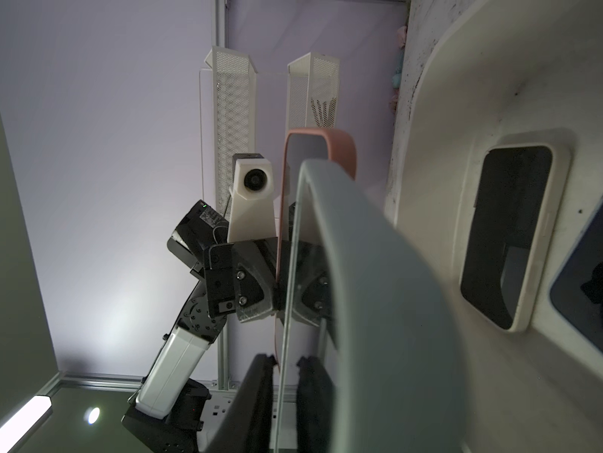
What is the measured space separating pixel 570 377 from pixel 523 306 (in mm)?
48

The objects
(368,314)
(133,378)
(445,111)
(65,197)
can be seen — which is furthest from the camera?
(133,378)

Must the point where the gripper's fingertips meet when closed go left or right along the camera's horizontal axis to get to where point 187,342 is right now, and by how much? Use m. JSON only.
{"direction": "left", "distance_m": 0.153}

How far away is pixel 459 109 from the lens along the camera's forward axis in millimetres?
260

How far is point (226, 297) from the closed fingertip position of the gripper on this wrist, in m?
0.160

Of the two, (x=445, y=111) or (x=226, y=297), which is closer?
(x=226, y=297)

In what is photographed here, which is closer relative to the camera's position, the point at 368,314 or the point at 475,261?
the point at 368,314

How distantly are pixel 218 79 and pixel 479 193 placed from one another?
43.3 centimetres

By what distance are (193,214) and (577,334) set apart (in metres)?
0.349

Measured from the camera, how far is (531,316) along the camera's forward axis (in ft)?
0.717

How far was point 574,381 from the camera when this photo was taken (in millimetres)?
187

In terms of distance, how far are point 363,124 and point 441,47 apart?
1.294 ft

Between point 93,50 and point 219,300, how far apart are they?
65.8 centimetres

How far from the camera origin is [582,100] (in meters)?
0.186

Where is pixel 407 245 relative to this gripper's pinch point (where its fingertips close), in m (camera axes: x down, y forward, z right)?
(-0.043, -0.016, 0.036)

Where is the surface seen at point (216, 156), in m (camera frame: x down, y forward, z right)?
(-0.144, 0.548, -0.187)

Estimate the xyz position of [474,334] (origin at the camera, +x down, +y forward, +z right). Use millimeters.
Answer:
(100, 262, 172)

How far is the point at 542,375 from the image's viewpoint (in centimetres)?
20.8

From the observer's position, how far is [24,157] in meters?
0.608

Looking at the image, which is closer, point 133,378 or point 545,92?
point 545,92

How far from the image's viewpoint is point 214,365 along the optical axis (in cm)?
77.2

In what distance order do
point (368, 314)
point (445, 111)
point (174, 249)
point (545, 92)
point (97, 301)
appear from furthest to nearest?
point (97, 301) → point (174, 249) → point (445, 111) → point (545, 92) → point (368, 314)

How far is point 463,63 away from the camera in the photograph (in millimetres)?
231

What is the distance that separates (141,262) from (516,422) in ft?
2.565

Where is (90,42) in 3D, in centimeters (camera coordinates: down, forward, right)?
(-38.3, 53.9, -47.3)

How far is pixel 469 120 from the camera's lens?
10.33 inches

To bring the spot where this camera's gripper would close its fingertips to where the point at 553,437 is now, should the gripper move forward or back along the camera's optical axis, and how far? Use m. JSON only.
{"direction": "forward", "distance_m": 0.082}
